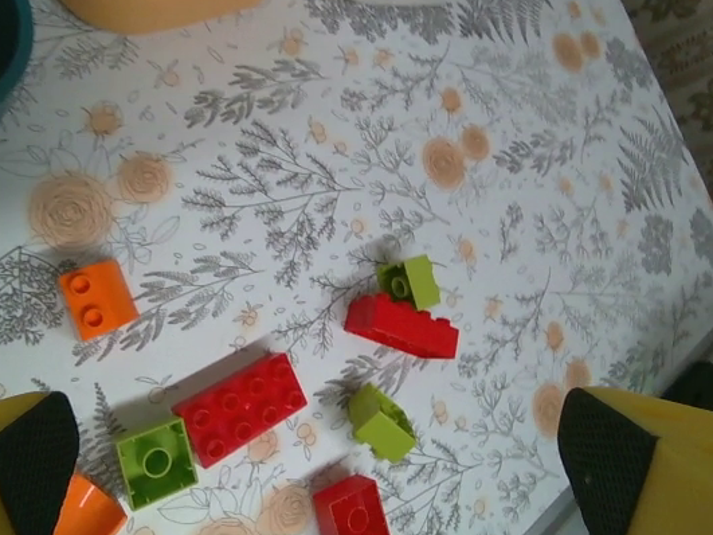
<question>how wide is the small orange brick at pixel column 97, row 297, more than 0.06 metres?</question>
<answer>Nope.</answer>
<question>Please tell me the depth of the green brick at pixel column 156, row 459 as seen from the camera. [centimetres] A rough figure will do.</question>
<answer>Approx. 24 centimetres.</answer>
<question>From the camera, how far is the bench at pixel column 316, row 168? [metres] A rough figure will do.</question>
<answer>Approx. 0.34 metres.</answer>
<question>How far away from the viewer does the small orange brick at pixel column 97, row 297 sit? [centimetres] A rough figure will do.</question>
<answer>Approx. 24 centimetres.</answer>
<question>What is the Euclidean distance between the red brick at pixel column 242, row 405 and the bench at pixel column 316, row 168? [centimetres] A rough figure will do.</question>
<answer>Approx. 15 centimetres.</answer>
